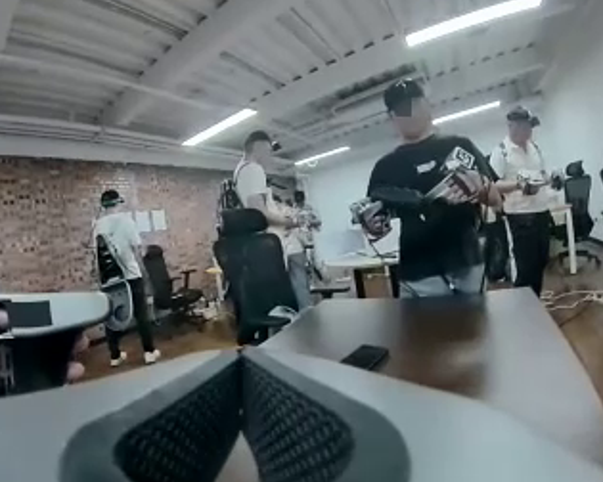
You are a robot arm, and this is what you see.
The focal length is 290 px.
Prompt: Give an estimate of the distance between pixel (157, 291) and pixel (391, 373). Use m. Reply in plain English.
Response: Pixel (157, 291) and pixel (391, 373) are 3.32 m apart.

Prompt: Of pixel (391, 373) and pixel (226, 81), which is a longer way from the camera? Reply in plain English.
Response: Between pixel (391, 373) and pixel (226, 81), the object deeper in the scene is pixel (226, 81).

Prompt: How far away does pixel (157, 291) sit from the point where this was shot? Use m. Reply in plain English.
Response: The depth of pixel (157, 291) is 3.27 m.

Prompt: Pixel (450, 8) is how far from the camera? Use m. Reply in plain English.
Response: In this image, the depth of pixel (450, 8) is roughly 2.36 m.

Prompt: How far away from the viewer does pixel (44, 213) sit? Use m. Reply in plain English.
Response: In this image, the depth of pixel (44, 213) is roughly 2.50 m.

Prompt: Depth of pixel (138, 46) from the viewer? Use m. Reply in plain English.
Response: The distance between the lens and pixel (138, 46) is 2.03 m.

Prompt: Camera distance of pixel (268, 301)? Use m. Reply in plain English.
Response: The range from the camera to pixel (268, 301) is 1.58 m.

